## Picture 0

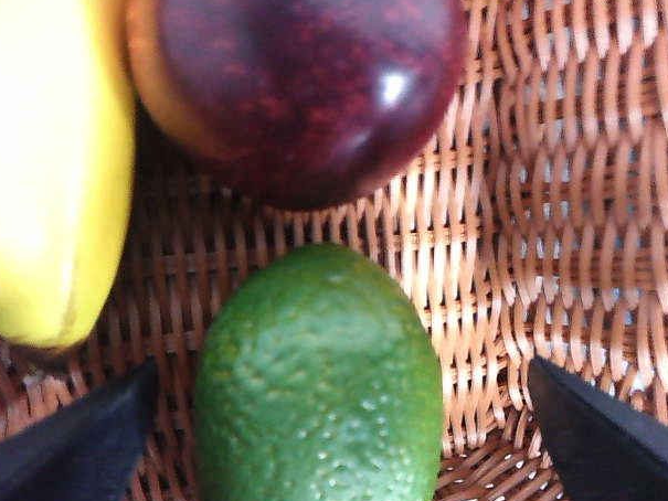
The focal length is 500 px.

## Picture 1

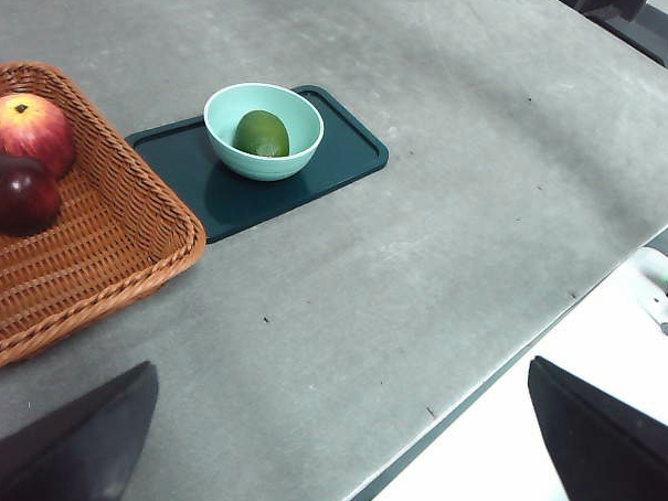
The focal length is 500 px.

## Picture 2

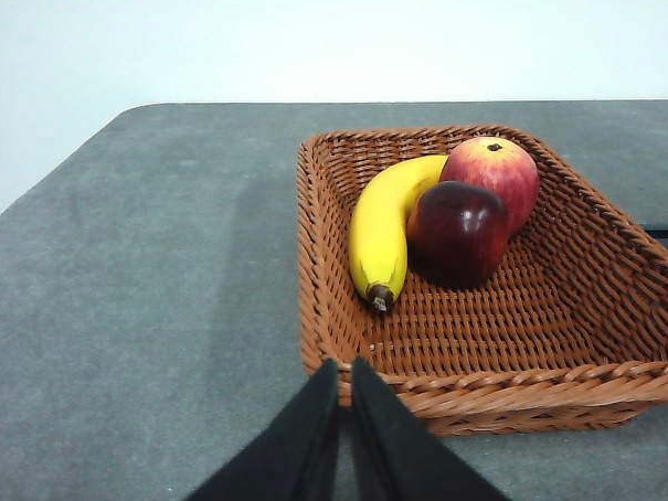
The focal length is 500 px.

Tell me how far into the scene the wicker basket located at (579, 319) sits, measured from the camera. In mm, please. 290 millimeters
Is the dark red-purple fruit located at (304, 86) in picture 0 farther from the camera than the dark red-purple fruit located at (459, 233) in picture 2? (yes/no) no
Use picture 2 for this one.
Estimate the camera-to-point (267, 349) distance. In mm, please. 293 millimeters
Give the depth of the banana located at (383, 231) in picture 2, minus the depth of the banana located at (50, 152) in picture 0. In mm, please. 213 millimeters
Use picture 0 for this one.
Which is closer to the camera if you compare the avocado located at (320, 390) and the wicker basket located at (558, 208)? the avocado
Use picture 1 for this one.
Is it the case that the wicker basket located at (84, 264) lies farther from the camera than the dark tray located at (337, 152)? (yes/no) no
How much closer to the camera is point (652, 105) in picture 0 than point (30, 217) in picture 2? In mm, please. 322 millimeters
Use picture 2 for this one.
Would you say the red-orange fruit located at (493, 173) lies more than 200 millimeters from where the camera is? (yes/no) yes
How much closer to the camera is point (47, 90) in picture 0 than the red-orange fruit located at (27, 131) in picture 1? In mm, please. 329 millimeters
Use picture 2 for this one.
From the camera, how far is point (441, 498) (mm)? 68 millimeters
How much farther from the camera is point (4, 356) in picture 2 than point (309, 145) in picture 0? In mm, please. 202 millimeters
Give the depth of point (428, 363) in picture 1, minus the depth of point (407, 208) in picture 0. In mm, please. 285 millimeters
